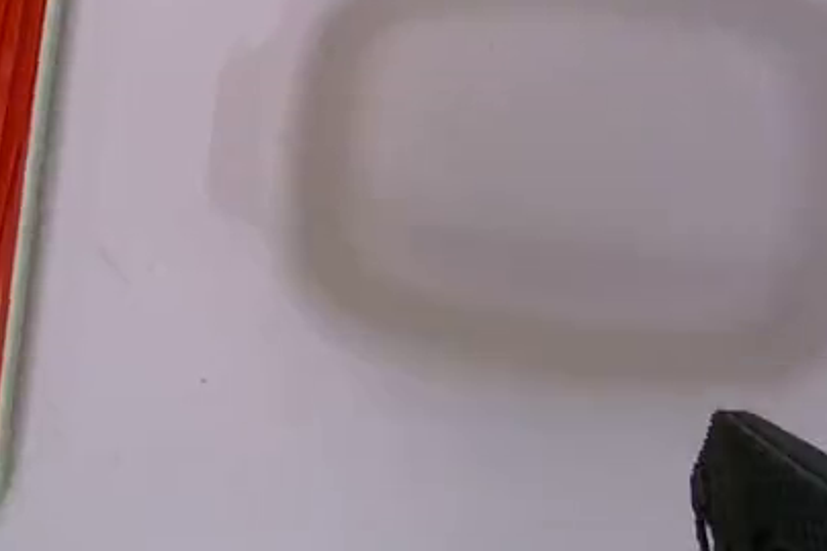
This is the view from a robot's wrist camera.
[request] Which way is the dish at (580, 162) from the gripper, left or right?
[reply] The answer is right.
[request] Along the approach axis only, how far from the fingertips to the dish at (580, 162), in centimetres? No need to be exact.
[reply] 19 centimetres or so.
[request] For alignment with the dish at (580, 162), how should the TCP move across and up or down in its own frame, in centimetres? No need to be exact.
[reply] The gripper should go 9 centimetres to the right and 5 centimetres down.
